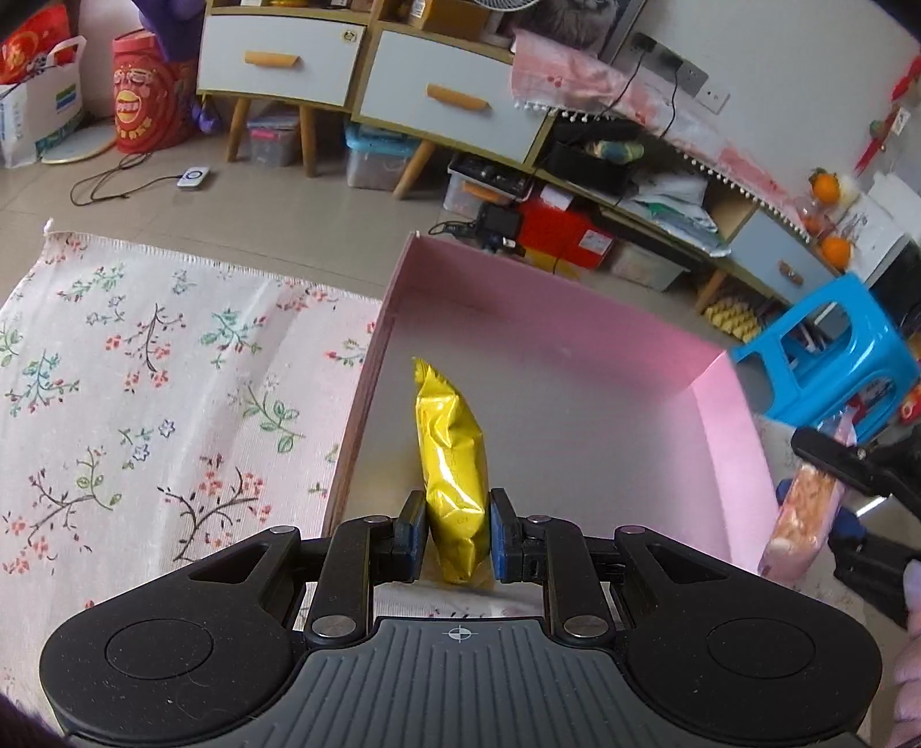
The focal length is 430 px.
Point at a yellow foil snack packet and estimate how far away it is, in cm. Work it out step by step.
Position in the image: (452, 472)
Edges: (423, 476), (487, 469)
Span in the image = sqrt((487 - 423)**2 + (476 - 469)**2) = 64 px
Real span ~ 2.0 cm
Depth = focal length * real span / span in the image = 430 * 2.0 / 64 = 13.4 cm
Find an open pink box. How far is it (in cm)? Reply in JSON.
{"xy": [731, 461], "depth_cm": 24.4}
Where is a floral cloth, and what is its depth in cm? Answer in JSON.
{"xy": [143, 390], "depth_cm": 17.6}
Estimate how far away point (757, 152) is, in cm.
87.0
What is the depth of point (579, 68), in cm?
63.8
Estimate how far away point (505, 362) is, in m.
0.260
